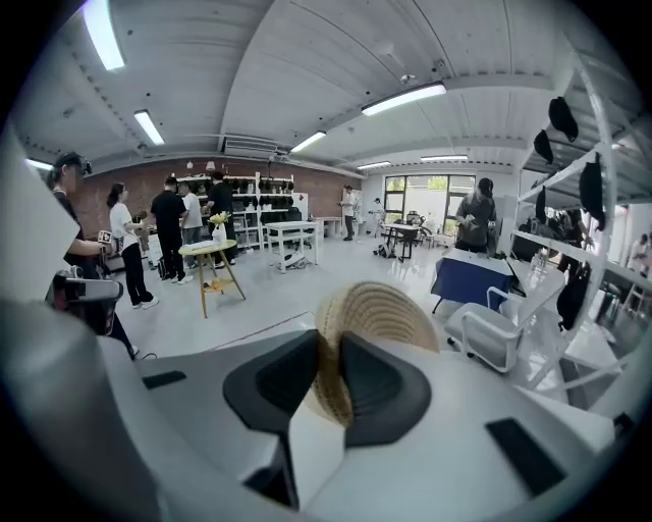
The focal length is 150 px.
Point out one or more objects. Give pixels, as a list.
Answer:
- lid (379, 308)

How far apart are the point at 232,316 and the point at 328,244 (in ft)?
11.119

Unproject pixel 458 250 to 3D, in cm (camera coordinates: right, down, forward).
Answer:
(157.4, -8.8, 155.5)

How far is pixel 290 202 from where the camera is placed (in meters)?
4.235

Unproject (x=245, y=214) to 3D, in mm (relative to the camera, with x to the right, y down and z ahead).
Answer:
(-2131, -1076, 3494)

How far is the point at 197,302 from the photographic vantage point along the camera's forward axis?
1.523 meters

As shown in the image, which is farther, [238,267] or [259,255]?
[259,255]

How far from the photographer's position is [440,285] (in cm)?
133.3

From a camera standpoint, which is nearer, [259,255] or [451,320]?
[451,320]

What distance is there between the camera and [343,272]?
8.421ft

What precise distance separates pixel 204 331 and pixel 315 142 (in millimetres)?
4613

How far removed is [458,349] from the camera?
946mm

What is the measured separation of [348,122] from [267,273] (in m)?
3.130

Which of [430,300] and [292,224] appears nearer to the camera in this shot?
[430,300]

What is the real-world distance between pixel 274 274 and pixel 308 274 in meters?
0.551

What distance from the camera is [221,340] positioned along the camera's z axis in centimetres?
108.3

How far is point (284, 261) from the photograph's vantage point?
253.3cm

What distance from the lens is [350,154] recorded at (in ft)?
14.548
